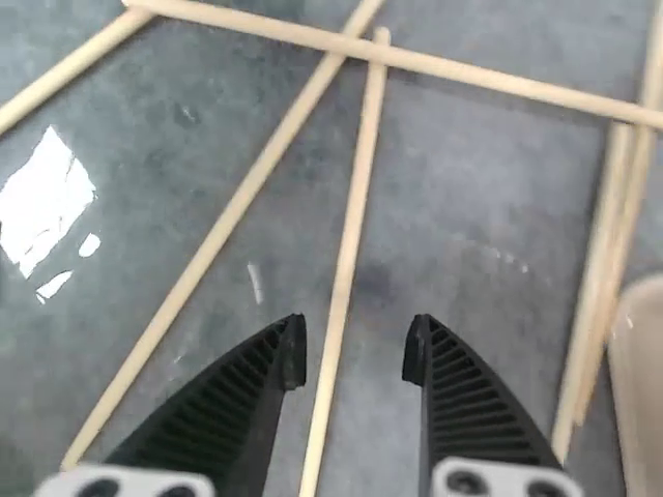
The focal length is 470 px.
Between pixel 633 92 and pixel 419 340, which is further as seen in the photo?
pixel 633 92

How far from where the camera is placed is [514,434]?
87mm

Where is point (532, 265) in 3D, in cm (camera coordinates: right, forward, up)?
(7.1, 17.3, -0.6)

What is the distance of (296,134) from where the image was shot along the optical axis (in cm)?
16.1

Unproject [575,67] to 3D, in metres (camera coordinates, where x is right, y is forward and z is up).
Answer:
(0.083, 0.167, 0.065)

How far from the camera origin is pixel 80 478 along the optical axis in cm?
7.1

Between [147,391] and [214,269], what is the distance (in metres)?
0.050

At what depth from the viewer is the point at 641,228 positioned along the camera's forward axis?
0.574ft

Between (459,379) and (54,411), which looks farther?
(54,411)

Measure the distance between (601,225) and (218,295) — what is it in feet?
0.465

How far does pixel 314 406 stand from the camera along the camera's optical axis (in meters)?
0.172

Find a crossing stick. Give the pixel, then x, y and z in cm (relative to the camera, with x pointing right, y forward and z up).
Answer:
(466, 70), at (4.4, 16.3, 6.2)

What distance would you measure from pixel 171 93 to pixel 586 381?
184 millimetres

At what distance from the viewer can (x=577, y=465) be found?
18.4 cm

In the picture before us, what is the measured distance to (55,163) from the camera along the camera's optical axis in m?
0.156

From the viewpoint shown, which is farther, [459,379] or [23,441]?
[23,441]

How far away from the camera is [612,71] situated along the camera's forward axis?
16.8cm

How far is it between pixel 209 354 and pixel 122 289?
3.8 cm
